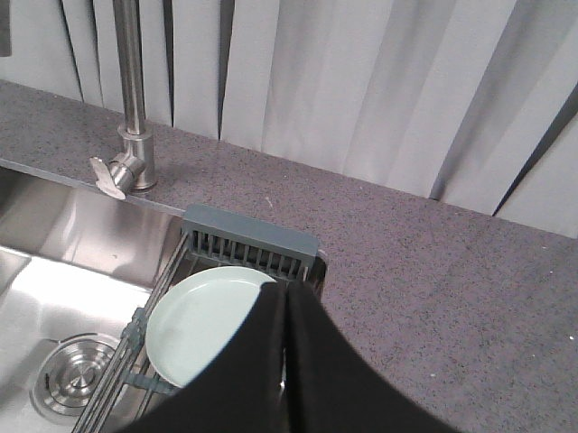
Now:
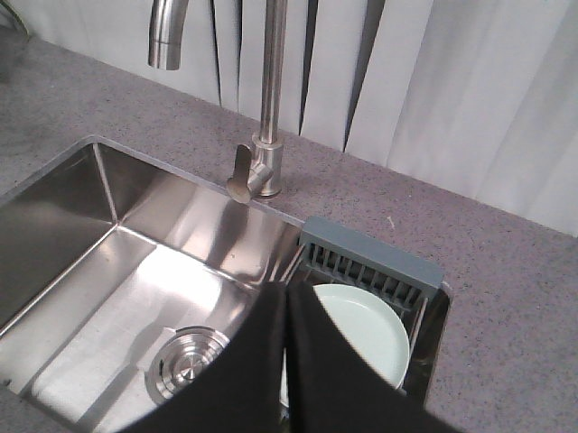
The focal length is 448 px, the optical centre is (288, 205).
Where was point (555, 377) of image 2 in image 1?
[417, 317]
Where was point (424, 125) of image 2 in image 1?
[290, 109]
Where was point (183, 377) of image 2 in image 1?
[74, 387]
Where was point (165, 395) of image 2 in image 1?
[55, 408]
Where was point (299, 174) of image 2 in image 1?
[176, 165]
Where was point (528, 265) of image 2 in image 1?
[390, 226]
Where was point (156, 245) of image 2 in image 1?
[30, 258]
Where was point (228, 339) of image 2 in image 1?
[118, 341]
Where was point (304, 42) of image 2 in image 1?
[164, 32]
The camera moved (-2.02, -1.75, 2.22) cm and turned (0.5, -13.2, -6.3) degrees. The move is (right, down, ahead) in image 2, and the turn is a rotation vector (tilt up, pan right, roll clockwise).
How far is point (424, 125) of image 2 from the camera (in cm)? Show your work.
In image 1: (290, 109)
Lens distortion: small
Without the rotation = (290, 109) rotated by (-0.5, 13.2, 6.3) degrees = (406, 117)
Shift in x = 406 - 424 = -18 px
Pixels from centre = 406 - 288 = 118 px
Depth = (focal length * move right - pixels from centre * move ahead) / shift = (448 * (-2.02) - 118 * 2.22) / (-18) = (-904.96 - 261.96) / (-18) = -1166.92 / (-18) = 64.8 cm
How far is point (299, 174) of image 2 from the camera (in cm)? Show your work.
In image 1: (176, 165)
Lens distortion: small
Without the rotation = (176, 165) rotated by (-0.5, 13.2, 6.3) degrees = (286, 164)
Shift in x = 286 - 299 = -13 px
Pixels from centre = 286 - 288 = -2 px
Depth = (focal length * move right - pixels from centre * move ahead) / shift = (448 * (-2.02) - (-2) * 2.22) / (-13) = (-904.96 - (-4.44)) / (-13) = -900.52 / (-13) = 69.3 cm
